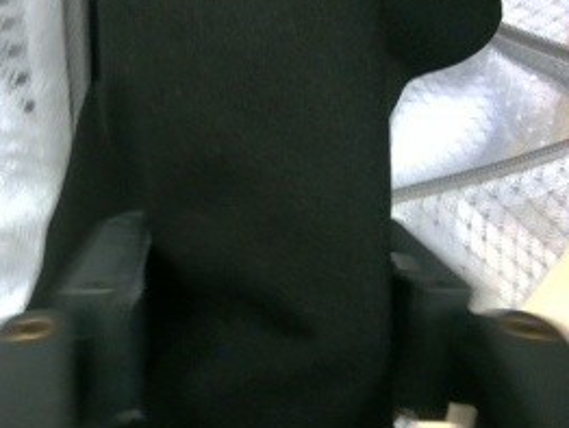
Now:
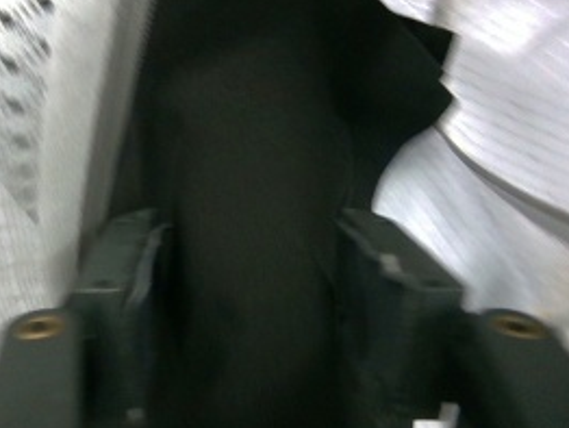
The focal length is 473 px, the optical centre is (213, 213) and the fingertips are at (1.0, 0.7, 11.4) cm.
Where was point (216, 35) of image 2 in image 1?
out of view
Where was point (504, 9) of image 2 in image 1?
out of view
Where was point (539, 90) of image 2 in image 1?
out of view
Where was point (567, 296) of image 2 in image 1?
[547, 137]
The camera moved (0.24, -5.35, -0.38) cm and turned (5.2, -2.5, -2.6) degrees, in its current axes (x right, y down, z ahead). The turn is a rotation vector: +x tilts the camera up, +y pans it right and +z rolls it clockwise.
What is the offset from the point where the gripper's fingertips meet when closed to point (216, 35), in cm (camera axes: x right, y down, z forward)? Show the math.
In image 1: out of view, so can't triangulate
Depth by eye ≈ 15.0 cm
Right of the camera = (x − centre x) × depth ÷ focal length = (216 − 213) × 15.0 ÷ 473 = 0.1 cm
Down from the camera = (y − centre y) × depth ÷ focal length = (35 − 213) × 15.0 ÷ 473 = -5.6 cm
From the fingertips = (right, down, depth) − fingertips = (0.1, -5.6, 15.0) − (1.0, 0.7, 11.4) = (-0.9, -6.3, 3.6) cm
Between the fingers? no
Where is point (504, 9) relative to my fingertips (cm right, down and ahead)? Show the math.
In image 1: out of view, so can't triangulate
Depth by eye ≈ 20.5 cm
Right of the camera ≈ 12.8 cm
Down from the camera ≈ -8.9 cm
From the fingertips = (right, down, depth) − fingertips = (12.8, -8.9, 20.5) − (1.0, 0.7, 11.4) = (11.8, -9.6, 9.1) cm
Between the fingers? no
